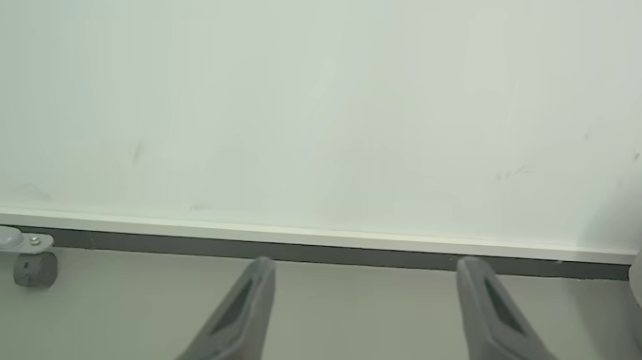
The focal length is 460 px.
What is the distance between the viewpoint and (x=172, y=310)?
68.1 centimetres

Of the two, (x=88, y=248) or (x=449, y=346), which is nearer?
(x=449, y=346)

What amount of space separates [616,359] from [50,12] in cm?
92.4

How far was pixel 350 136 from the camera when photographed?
0.677 metres

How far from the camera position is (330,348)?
633mm

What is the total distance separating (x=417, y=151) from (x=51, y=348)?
0.581 metres

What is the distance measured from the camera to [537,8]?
587 mm

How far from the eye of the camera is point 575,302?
733 mm

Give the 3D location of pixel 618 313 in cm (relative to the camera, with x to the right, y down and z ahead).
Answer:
(51.5, 22.5, 71.0)

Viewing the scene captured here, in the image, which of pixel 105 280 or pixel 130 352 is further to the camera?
pixel 105 280

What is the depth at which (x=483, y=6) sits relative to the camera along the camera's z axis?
0.590 metres

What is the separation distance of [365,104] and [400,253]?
27.0 centimetres

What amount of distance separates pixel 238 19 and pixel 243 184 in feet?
0.761

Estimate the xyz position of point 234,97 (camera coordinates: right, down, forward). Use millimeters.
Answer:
(-114, -110, 658)

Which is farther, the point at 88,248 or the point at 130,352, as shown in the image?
the point at 88,248

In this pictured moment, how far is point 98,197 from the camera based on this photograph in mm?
738

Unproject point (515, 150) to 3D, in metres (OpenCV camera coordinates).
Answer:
(0.294, -0.046, 0.675)

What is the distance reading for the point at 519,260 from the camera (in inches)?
29.97

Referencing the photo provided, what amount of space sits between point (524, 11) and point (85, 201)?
68.7cm

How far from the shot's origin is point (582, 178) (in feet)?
2.267

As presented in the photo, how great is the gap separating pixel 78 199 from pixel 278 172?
31.7 cm
